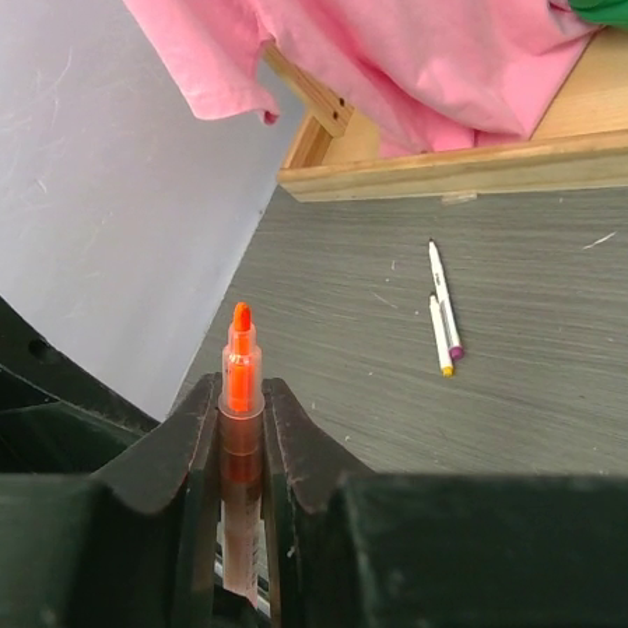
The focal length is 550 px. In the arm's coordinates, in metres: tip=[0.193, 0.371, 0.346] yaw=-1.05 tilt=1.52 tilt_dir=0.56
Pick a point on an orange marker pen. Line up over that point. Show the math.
Orange marker pen: at (239, 396)
Spot straight below the gripper: (590, 577)
Offset right in the picture ~ 0.021 m (as if seen from straight overhead; perspective puts the point's pixel left of the landing spot)
Offset up in the picture ~ -0.020 m (as if seen from straight overhead; perspective puts the point's pixel above the landing spot)
Picture right, in the arm's axes = (cos(yaw), sin(yaw)) = (cos(-1.05), sin(-1.05)) = (0.498, -0.867)
Picture up, in the arm's axes = (-sin(yaw), cos(yaw)) = (0.867, 0.498)
Move = offset right * picture right + offset up * picture up = 0.021 * (0.498, -0.867) + (-0.020) * (0.867, 0.498) = (-0.007, -0.028) m
New position = tip + move = (0.193, 0.371) + (-0.007, -0.028) = (0.186, 0.343) m
Length of the move = sqrt((-0.007)**2 + (-0.028)**2) = 0.029 m
Lined up already (within 0.02 m)? 0.029 >= 0.02, so no
